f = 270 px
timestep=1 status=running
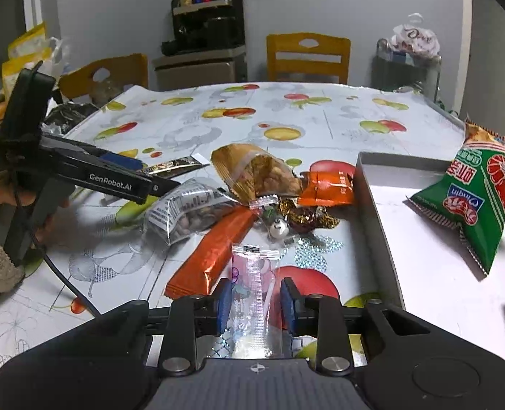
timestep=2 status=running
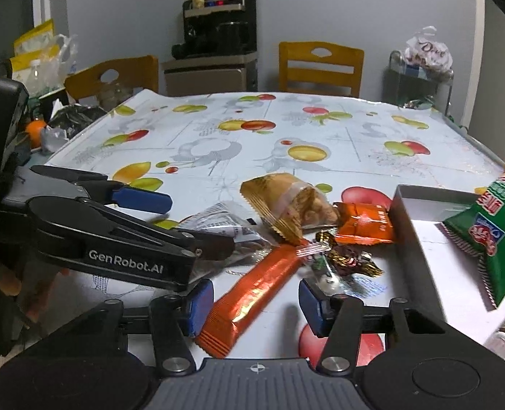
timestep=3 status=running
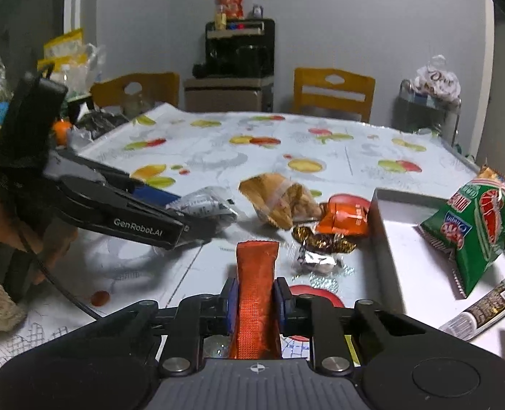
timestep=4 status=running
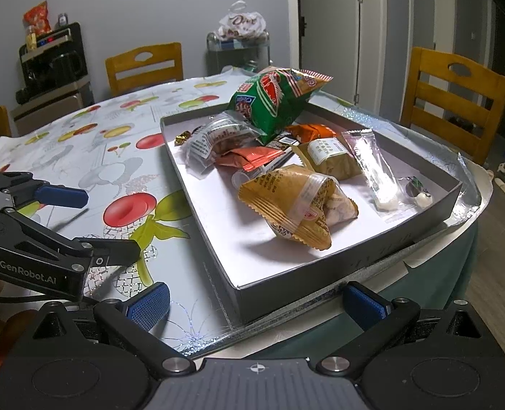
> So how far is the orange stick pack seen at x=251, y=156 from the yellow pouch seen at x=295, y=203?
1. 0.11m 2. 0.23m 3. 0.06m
3.
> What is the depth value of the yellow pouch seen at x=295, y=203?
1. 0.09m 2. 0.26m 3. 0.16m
3.
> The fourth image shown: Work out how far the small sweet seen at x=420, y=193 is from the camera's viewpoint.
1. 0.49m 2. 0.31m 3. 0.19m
3.
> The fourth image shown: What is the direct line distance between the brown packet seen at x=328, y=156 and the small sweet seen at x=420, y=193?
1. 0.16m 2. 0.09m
2.
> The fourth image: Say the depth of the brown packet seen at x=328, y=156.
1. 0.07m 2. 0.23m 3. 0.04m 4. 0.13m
2.
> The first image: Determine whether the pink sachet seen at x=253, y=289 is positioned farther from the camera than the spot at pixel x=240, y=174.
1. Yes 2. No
2.
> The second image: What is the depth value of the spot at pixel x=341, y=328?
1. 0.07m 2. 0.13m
1.
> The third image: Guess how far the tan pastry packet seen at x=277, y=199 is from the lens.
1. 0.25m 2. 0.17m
1.
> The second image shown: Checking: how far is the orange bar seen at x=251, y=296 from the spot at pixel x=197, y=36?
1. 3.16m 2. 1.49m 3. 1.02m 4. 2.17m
2.
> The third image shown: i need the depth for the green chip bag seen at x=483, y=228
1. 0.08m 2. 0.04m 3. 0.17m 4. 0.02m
3.
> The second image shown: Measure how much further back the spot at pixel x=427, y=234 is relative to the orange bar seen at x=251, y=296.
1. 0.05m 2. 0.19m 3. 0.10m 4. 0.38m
1.
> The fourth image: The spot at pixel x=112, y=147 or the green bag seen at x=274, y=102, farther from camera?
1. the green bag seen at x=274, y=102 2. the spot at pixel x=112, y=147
2.
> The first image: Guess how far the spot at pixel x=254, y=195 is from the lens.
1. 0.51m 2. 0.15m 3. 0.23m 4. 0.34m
3.
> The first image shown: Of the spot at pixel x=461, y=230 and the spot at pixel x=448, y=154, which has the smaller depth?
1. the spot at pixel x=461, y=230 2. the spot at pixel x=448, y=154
1.
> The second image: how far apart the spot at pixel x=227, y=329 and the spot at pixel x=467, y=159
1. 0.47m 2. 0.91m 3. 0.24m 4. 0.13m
1.
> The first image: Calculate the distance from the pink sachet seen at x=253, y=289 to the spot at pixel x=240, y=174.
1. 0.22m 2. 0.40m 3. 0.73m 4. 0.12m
4.
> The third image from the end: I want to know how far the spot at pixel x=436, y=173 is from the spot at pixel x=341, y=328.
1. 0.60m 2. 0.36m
2.
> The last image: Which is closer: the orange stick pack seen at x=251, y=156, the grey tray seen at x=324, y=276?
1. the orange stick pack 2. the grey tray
2.
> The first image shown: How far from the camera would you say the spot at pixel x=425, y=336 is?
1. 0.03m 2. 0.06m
2.
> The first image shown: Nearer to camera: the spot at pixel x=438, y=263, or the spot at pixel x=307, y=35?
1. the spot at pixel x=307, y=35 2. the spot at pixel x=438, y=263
2.
